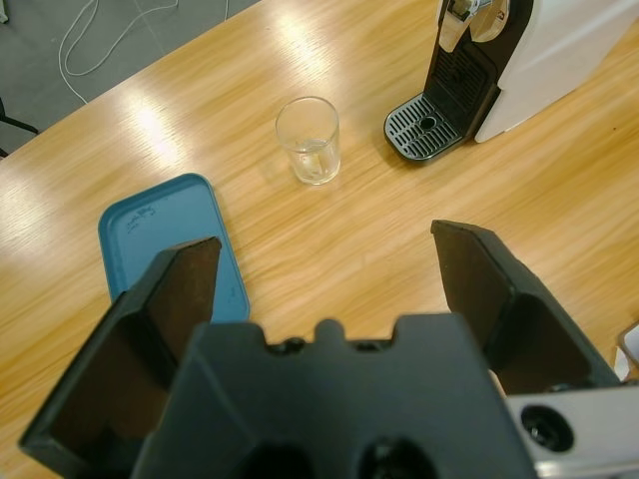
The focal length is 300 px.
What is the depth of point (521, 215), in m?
0.361
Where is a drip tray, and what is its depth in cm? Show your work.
Location: (417, 130)
Edge pixels: (398, 108), (439, 154)
Size in the image = sqrt((439 - 398)^2 + (154 - 108)^2) = 62 px
Physical size: about 8.1 cm
Distance = focal length * physical size / size in the image = 300 * 8.1 / 62 = 39.2 cm
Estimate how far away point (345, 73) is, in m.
0.437
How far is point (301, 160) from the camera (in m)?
0.350
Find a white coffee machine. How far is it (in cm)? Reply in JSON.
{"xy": [509, 57], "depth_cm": 25.3}
